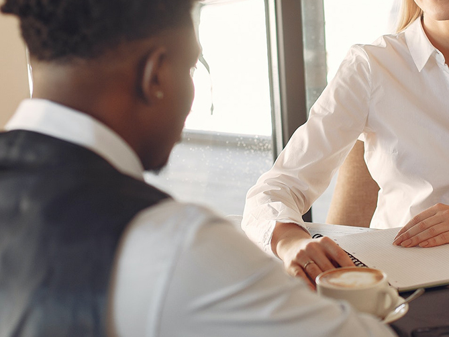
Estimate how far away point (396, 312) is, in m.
1.00
